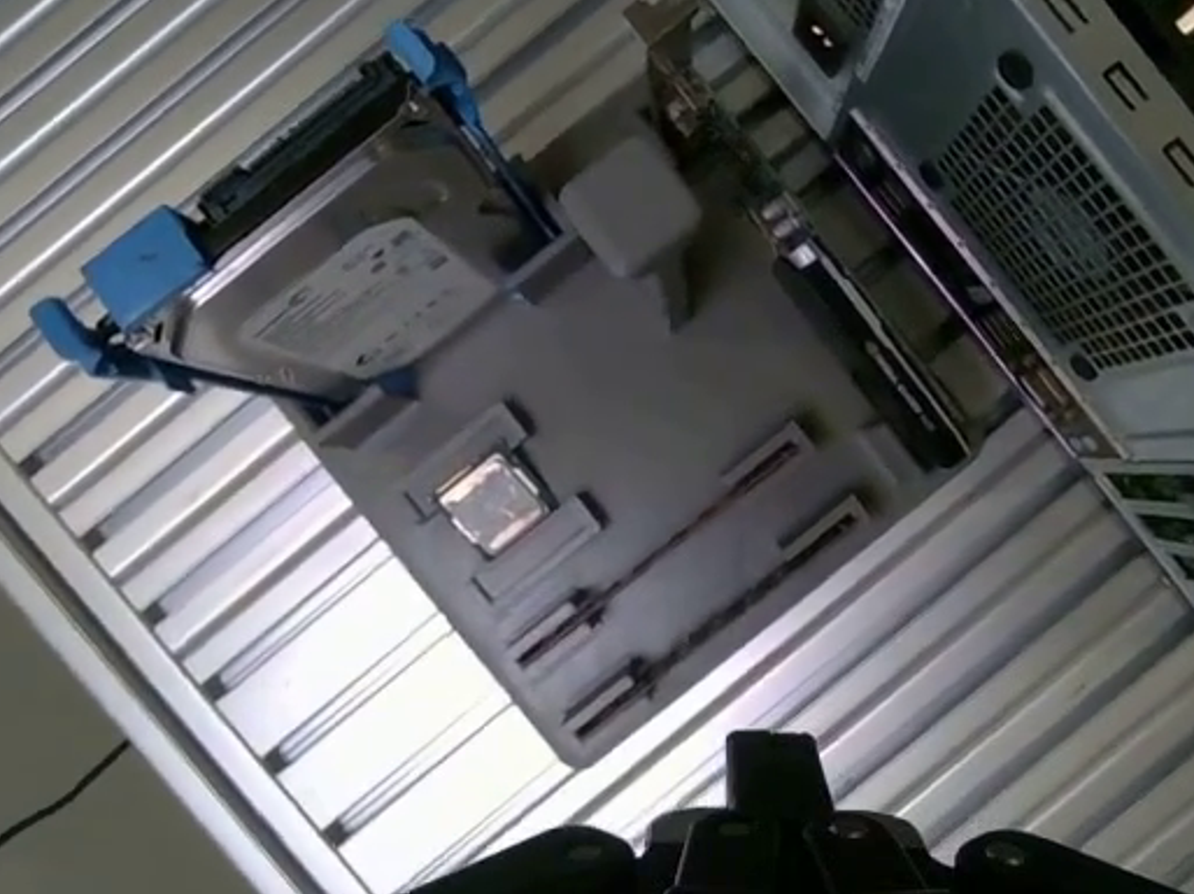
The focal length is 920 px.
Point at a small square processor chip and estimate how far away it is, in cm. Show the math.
Pixel: (494, 501)
Edges: (459, 528), (529, 474)
Span in pixels = sqrt((529 - 459)^2 + (528 - 474)^2) = 88 px
Actual span: about 3.5 cm
Depth = focal length * actual span / span in pixels = 920 * 3.5 / 88 = 36.6 cm
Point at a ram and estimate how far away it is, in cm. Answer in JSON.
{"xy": [687, 531], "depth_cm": 36.9}
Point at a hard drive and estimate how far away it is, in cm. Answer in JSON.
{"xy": [338, 292], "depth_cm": 27.1}
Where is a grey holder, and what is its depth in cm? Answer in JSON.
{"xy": [664, 406], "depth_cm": 36.9}
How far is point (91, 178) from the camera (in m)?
0.38
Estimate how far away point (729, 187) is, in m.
0.37
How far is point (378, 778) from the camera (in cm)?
38.0
